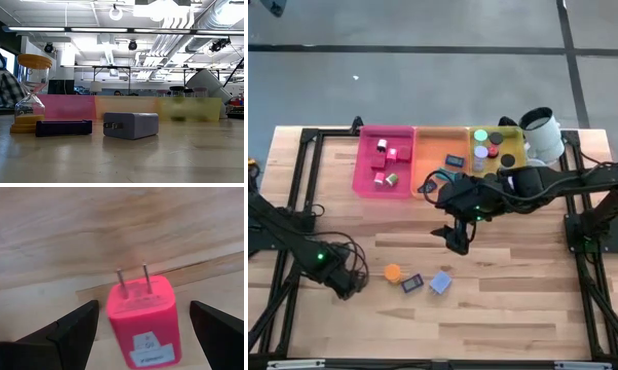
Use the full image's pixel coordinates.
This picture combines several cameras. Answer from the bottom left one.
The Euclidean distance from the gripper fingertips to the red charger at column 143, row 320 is 0.036 m.
